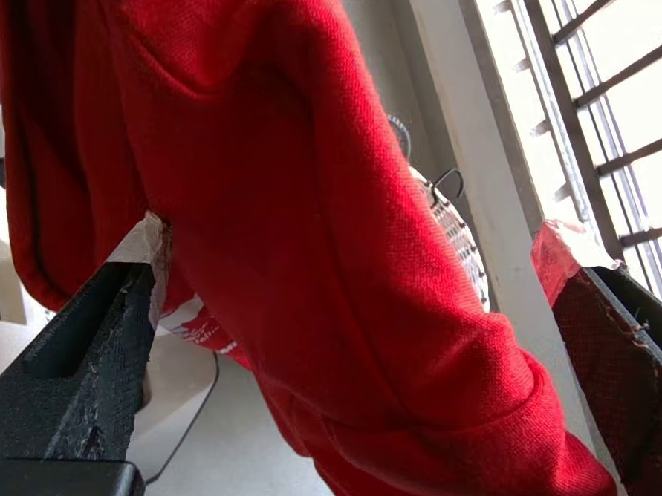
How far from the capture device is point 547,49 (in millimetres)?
893

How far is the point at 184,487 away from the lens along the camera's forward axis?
2.724 ft

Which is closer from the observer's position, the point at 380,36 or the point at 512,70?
the point at 512,70

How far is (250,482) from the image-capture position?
86.5 centimetres

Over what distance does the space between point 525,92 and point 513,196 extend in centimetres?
19.5

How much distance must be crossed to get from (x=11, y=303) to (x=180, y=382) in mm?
305

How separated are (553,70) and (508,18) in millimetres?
150

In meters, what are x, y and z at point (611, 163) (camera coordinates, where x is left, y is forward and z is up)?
(-0.472, 0.822, 0.142)

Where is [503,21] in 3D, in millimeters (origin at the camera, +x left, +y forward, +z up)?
(-333, 939, 437)

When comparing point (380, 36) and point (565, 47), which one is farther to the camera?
point (380, 36)

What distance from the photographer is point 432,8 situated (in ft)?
3.46

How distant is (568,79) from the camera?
0.87 metres

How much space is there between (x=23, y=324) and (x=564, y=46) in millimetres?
947

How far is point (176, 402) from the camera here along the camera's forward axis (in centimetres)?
62.0

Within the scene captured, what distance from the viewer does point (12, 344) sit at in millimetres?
300

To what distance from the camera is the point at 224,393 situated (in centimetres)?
89.1

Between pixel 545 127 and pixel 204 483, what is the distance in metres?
0.89

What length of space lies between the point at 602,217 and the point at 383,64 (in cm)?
61.2

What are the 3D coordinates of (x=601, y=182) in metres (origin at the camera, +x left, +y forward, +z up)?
(-0.467, 0.844, 0.114)

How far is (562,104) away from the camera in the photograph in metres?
0.88
